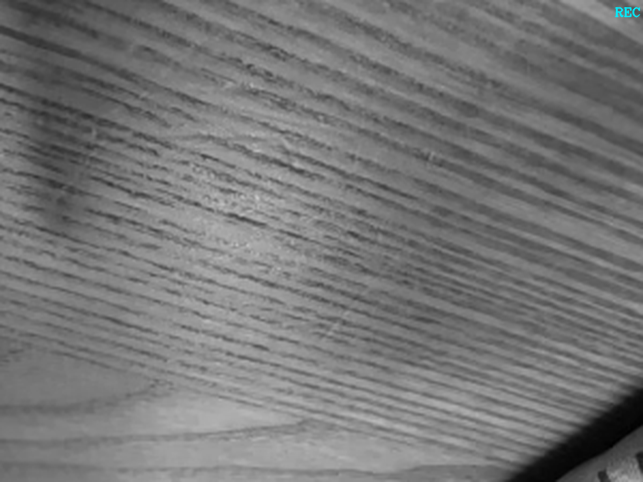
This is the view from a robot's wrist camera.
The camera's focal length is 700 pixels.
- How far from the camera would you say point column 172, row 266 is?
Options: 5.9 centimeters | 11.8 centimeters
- 11.8 centimeters
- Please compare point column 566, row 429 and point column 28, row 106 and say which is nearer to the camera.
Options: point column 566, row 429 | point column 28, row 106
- point column 28, row 106
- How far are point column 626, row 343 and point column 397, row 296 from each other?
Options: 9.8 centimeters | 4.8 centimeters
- 4.8 centimeters
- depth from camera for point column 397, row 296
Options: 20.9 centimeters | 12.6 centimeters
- 12.6 centimeters
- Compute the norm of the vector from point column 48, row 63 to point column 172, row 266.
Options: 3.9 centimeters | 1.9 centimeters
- 3.9 centimeters
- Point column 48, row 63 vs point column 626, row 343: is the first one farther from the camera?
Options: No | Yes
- No
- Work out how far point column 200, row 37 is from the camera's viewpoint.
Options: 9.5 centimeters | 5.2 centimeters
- 9.5 centimeters
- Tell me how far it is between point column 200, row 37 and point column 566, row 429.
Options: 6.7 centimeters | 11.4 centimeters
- 11.4 centimeters
